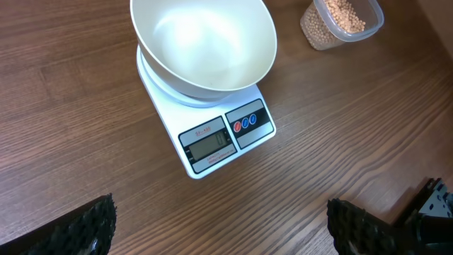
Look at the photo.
- What's the approach distance from the fingertips to the scale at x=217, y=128? Roughly is fine. Say it as you would aloud.
- twenty-one centimetres
- In this picture, the scale is left of the gripper or right?
- left
